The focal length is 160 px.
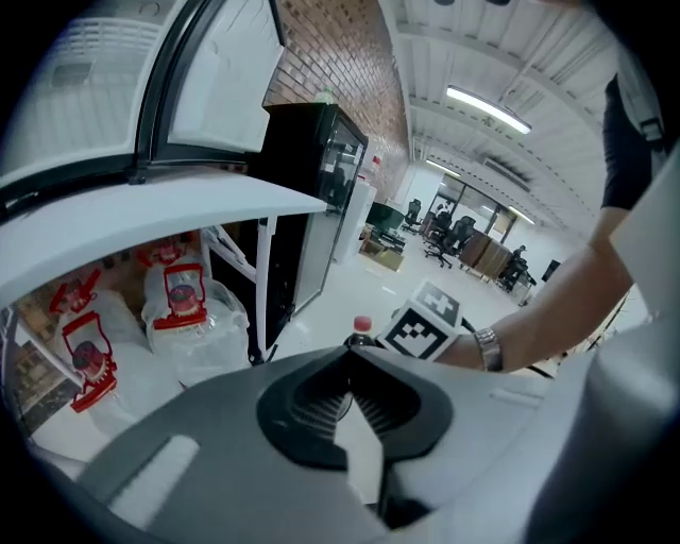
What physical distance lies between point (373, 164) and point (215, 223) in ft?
4.999

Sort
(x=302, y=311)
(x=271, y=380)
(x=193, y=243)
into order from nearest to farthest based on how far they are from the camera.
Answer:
(x=271, y=380)
(x=193, y=243)
(x=302, y=311)

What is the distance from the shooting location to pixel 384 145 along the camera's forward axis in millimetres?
1218

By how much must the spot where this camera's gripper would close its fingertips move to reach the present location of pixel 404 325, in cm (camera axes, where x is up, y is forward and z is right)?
(-0.3, 4.5, 5.6)

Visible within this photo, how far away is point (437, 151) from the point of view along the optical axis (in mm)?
3512

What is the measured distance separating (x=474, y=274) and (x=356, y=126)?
14.189 ft

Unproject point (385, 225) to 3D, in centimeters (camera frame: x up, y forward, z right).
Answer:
(76.0, 258.2, 71.2)

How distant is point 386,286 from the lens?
5.291 feet

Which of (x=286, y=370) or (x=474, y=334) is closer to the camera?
(x=286, y=370)

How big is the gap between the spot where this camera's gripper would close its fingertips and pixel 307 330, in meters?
0.860

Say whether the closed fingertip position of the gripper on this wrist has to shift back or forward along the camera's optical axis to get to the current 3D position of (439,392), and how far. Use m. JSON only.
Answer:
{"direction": "back", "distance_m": 0.059}

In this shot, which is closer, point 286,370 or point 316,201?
point 286,370

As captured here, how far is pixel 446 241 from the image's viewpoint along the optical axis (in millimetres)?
2796

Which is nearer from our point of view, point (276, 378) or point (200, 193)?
point (276, 378)

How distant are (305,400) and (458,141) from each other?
15.514 ft

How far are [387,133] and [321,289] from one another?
7.795 ft

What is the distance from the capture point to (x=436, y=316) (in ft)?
0.453

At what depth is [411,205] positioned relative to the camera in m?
4.449

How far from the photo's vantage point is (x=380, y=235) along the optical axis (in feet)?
6.378

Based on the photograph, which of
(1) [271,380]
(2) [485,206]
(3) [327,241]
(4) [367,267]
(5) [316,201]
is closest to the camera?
(1) [271,380]

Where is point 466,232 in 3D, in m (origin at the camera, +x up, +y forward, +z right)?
(0.759, 2.625, 2.424)

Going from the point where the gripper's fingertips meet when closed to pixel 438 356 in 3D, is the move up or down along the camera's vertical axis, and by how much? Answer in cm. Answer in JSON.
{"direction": "down", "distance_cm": 3.7}

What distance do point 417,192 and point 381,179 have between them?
2.416m

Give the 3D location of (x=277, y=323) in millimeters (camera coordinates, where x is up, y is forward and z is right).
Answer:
(-248, 703, -305)

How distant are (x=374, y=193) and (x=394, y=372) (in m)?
1.686

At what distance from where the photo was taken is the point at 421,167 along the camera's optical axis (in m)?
4.158

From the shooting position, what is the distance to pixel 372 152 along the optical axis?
1.216 metres
